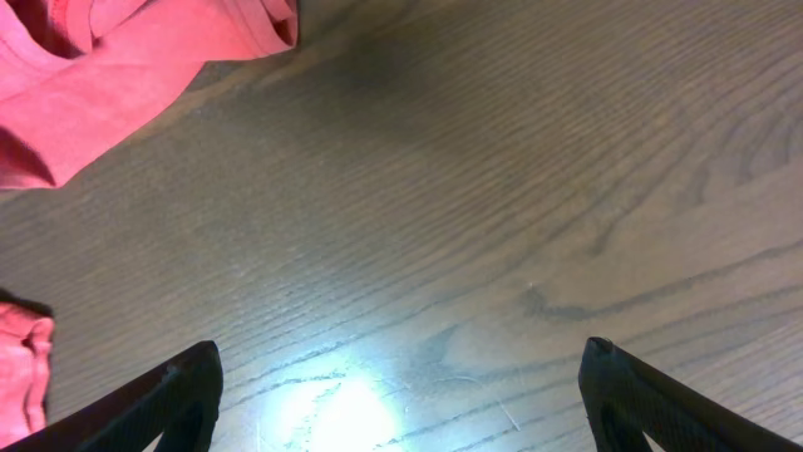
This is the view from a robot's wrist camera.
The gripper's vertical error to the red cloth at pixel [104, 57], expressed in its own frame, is 2.5 inches up.
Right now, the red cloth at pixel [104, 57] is 10.1 inches from the gripper tips.
